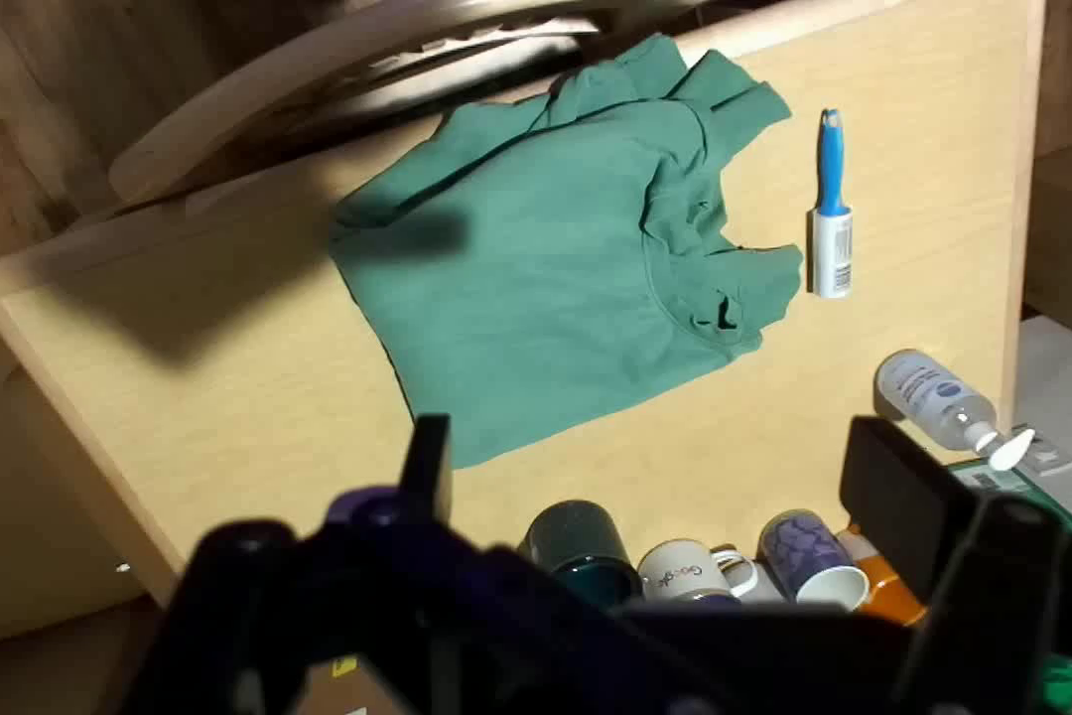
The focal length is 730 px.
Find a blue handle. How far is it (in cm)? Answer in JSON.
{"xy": [832, 207], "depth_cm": 62.1}
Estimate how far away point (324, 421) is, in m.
0.670
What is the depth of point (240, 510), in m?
0.705
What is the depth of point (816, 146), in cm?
61.7
